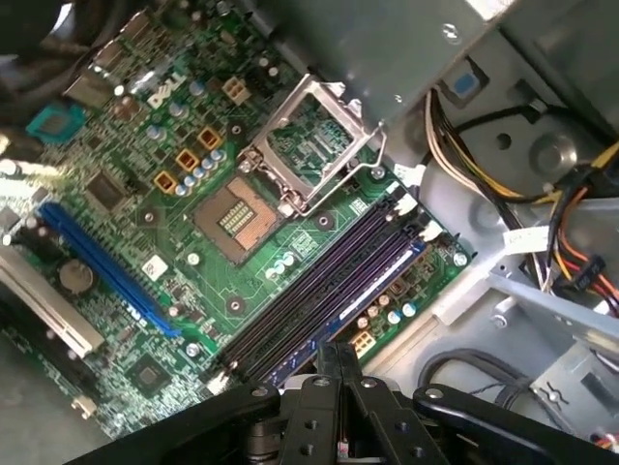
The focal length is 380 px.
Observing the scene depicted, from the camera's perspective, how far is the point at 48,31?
0.152 meters

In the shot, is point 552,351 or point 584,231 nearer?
point 584,231

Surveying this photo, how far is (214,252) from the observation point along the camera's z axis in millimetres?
234

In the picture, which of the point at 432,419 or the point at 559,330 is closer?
the point at 432,419

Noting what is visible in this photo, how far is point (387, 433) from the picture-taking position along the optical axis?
84mm

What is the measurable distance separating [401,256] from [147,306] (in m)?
0.152

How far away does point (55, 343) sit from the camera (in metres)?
0.230

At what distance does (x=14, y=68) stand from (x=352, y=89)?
0.146m

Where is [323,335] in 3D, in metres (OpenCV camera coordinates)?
(0.007, 0.056, 0.217)

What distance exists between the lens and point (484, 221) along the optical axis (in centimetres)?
24.0

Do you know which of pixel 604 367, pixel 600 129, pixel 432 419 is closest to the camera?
pixel 432 419

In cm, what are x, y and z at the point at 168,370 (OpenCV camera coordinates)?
(-8.9, 8.4, 24.0)

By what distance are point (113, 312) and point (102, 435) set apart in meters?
0.080

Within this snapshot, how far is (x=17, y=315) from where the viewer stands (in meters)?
0.229

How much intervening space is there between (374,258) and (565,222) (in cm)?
10.1

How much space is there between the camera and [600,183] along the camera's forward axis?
17.3cm

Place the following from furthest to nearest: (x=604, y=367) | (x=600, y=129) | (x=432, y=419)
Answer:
(x=600, y=129) → (x=604, y=367) → (x=432, y=419)

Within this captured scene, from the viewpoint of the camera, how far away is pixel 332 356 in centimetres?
14.2

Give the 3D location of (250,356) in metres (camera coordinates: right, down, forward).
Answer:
(-0.036, 0.072, 0.232)

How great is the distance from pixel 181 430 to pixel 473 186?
211 millimetres

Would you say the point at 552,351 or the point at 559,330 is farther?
the point at 552,351

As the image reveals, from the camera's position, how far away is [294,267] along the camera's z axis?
23.4 centimetres

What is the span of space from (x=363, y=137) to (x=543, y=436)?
155 millimetres
